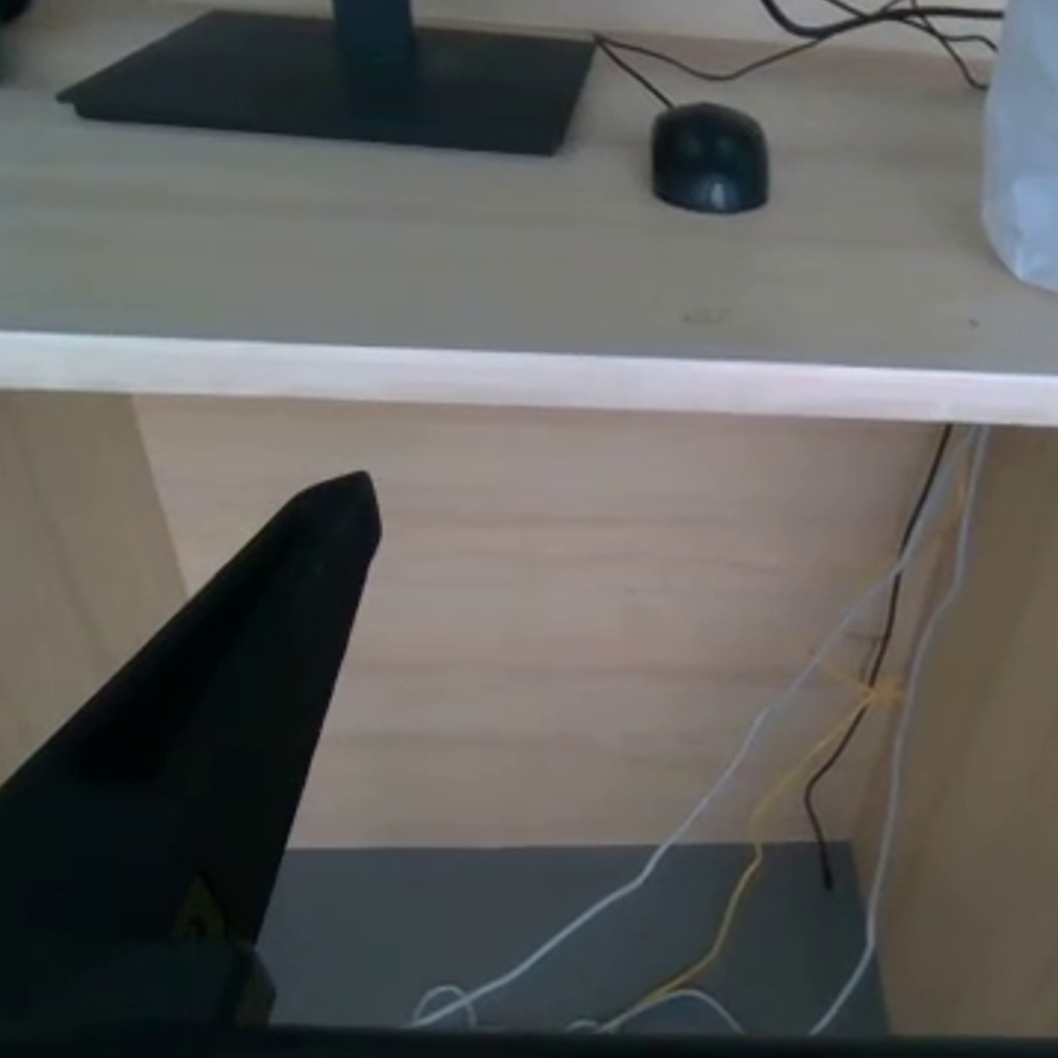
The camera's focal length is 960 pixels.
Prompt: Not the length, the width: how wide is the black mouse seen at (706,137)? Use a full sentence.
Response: The black mouse seen at (706,137) is roughly 0.048 meters across.

